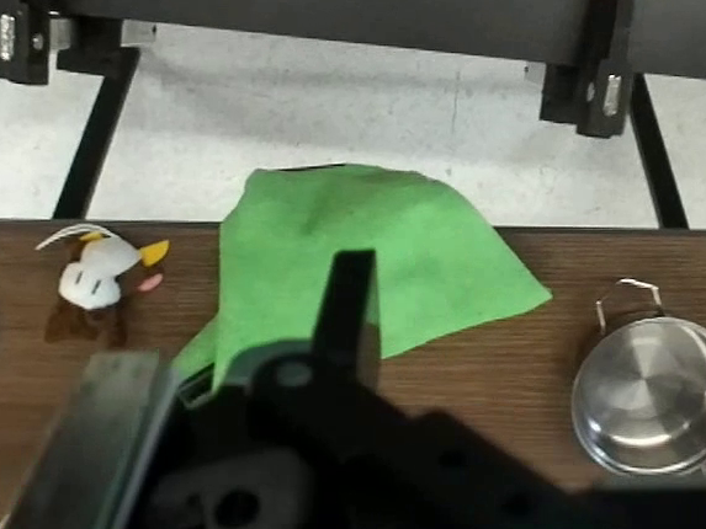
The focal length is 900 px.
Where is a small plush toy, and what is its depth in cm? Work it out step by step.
Position in the image: (115, 270)
Edges: (93, 338), (104, 228)
Apparent size = sqrt((104 - 93)**2 + (338 - 228)**2) = 111 px
Actual size ~ 6.1 cm
Distance from the camera = focal length * actual size / apparent size = 900 * 6.1 / 111 = 49.5 cm
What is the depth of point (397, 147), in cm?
115.7
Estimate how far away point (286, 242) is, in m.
0.480
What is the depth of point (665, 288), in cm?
53.0
